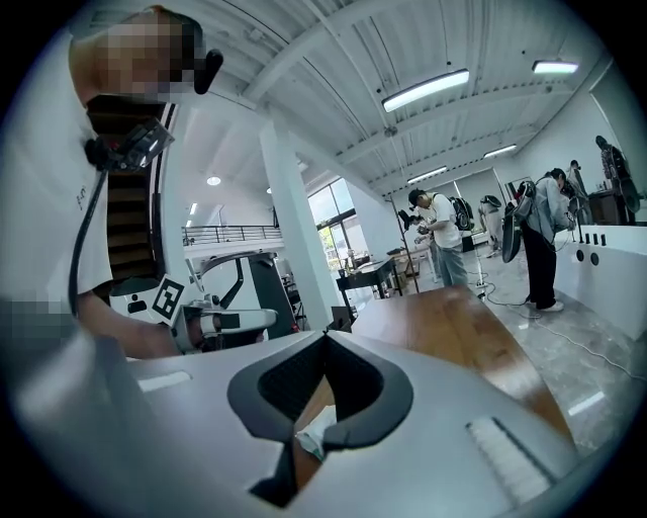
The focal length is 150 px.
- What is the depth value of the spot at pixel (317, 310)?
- ~115.3cm
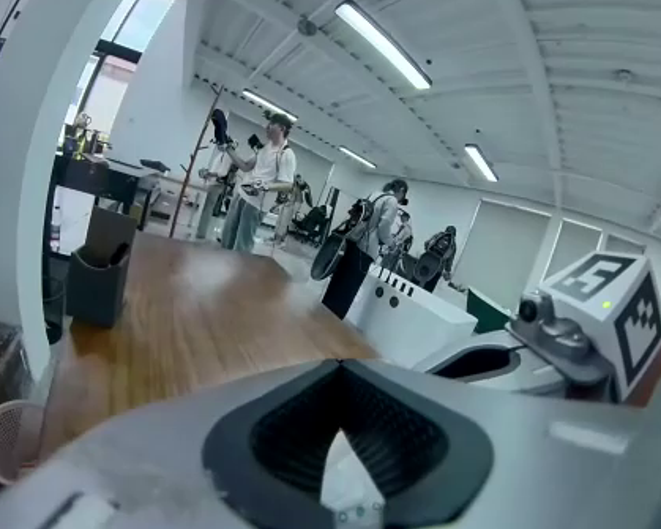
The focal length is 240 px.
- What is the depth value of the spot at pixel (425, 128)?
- ~304.9cm
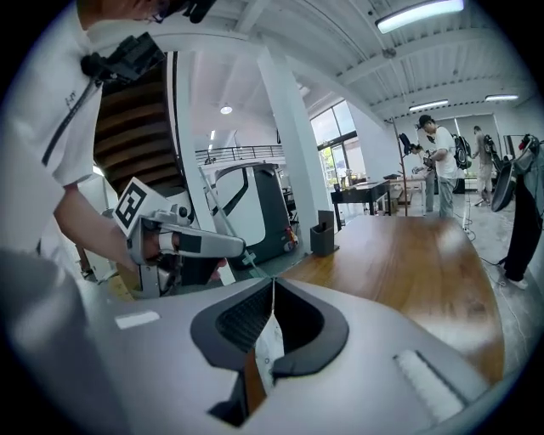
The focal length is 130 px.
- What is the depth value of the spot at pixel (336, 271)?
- ~35.2cm
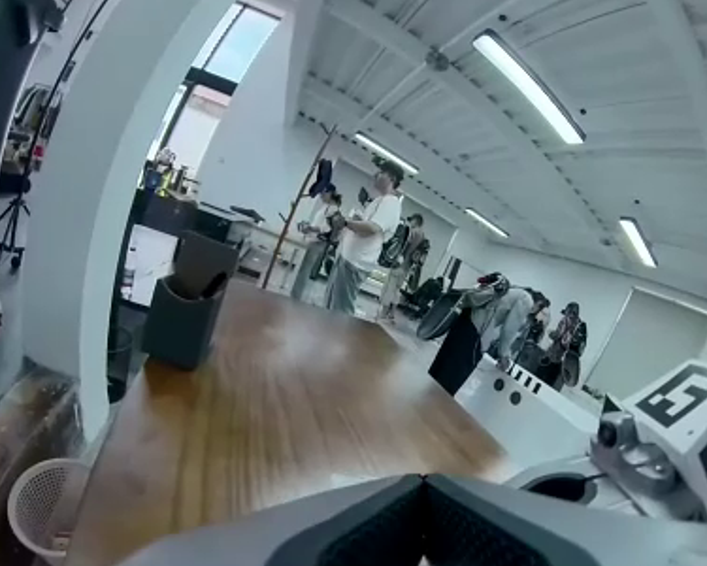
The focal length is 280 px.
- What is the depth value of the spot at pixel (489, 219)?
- ~447.7cm
